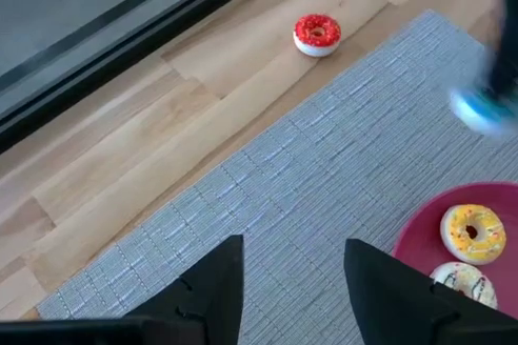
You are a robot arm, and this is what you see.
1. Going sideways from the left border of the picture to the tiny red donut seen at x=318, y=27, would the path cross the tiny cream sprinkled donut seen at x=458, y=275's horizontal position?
No.
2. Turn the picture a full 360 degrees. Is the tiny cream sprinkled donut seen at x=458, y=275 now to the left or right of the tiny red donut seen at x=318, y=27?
Right.
